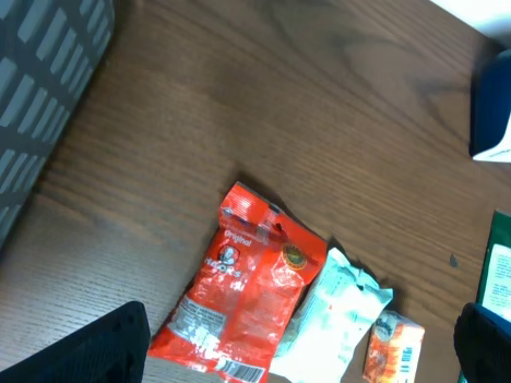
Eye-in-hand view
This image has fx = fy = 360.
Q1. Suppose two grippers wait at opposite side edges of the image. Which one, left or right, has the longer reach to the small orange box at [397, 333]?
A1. Left

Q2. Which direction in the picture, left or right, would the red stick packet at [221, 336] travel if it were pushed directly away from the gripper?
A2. Left

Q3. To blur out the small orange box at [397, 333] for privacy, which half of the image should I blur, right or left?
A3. Right

